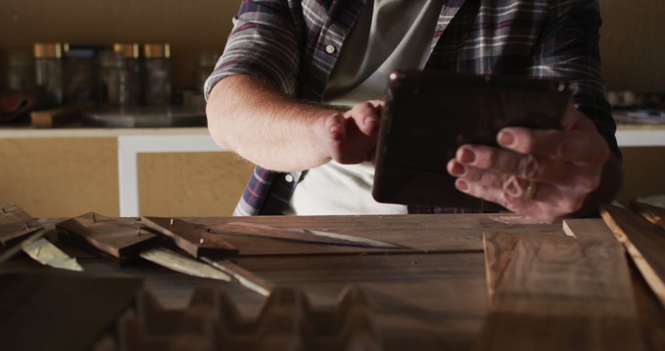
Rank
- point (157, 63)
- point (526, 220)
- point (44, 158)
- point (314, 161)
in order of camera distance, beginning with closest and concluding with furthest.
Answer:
point (526, 220), point (314, 161), point (44, 158), point (157, 63)

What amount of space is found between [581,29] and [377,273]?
0.74m

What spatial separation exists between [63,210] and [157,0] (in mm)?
853

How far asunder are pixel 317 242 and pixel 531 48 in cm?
69

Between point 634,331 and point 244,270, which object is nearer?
point 634,331

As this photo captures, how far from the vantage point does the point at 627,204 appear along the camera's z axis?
90.3 inches

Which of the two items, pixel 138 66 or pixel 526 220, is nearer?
pixel 526 220

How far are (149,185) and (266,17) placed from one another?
35.3 inches

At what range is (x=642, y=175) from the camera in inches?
88.4

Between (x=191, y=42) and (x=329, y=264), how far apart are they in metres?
1.84

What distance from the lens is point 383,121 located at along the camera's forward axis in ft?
1.97

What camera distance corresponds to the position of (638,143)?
6.39 ft

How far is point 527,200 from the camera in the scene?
2.35ft

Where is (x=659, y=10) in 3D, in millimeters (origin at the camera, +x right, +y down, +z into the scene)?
(1277, -644, 2344)

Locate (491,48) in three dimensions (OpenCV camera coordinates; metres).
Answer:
(0.30, -0.24, 1.14)

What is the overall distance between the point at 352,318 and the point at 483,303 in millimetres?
149

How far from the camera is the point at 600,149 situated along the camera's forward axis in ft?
2.27

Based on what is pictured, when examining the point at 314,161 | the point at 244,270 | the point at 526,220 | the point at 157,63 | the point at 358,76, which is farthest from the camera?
the point at 157,63

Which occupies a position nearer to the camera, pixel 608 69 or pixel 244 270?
pixel 244 270

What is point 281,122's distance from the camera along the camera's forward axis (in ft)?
3.10

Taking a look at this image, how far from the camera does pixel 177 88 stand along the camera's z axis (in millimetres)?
2314

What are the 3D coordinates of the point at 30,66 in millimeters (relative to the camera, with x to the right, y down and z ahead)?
(-1116, -404, 2215)

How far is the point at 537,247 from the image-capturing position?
0.61 m
